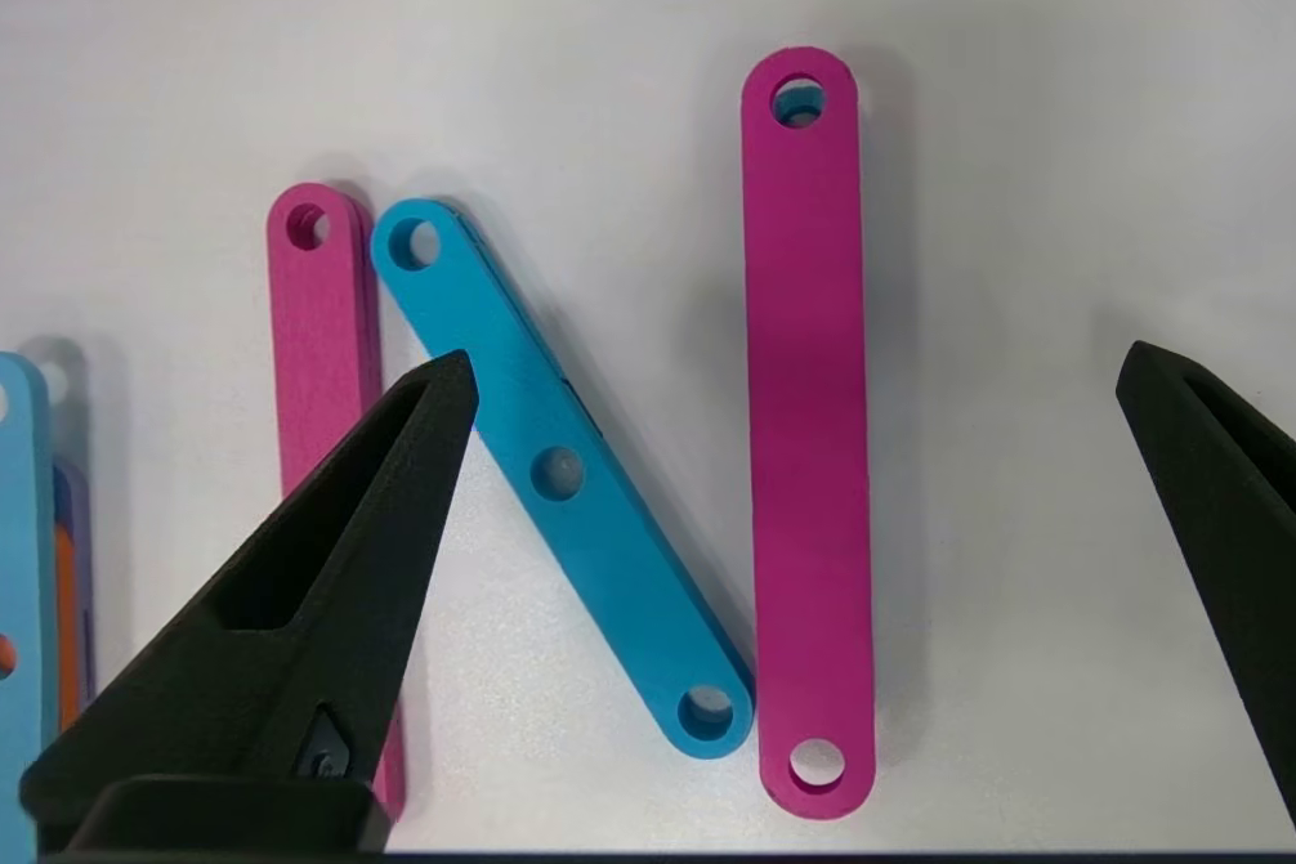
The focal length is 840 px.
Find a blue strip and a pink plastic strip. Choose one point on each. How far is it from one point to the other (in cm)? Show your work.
Blue strip: at (460, 308), depth ≈ 15.4 cm
Pink plastic strip: at (804, 224), depth ≈ 14.0 cm
Difference in the image plane ≈ 6.3 cm
Depth difference = 15.4 − 14.0 = 1.4 cm
Straight-line distance = √(difference in the image plane² + depth difference²) = √(6.3² + 1.4²) = 6.5 cm
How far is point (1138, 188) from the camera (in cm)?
14.4
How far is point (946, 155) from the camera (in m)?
0.149
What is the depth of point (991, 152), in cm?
14.8
